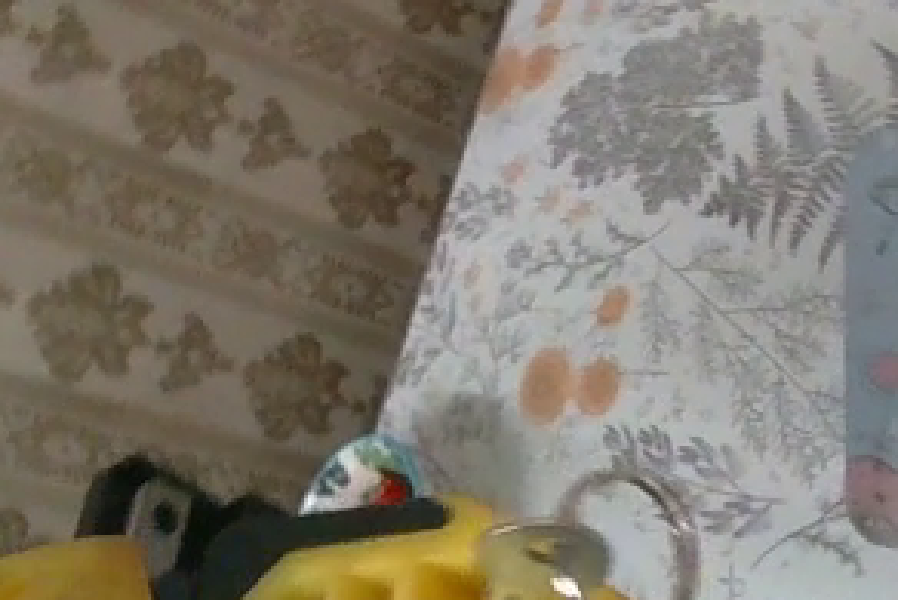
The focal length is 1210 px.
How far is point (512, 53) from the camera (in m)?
0.75
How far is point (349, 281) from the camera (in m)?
0.79
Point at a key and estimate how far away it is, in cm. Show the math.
Position in the image: (530, 564)
Edge pixels: (491, 586), (601, 582)
Size in pixels = sqrt((601 - 491)^2 + (586 - 582)^2) = 110 px
Real size ≈ 1.5 cm
Distance from the camera = focal length * real size / size in pixels = 1210 * 1.5 / 110 = 16.5 cm
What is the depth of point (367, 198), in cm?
80.0
